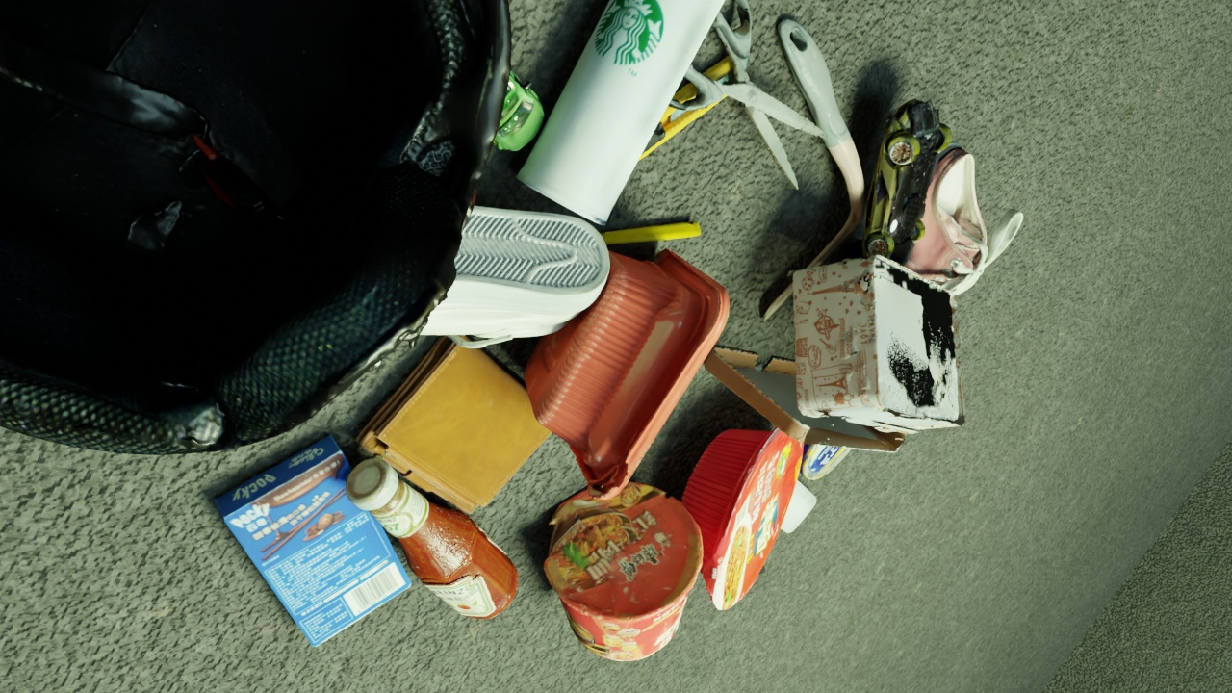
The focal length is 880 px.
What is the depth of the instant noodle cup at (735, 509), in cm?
85.5
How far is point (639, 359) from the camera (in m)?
0.588
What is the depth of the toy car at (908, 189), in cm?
76.7
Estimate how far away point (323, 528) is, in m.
0.620
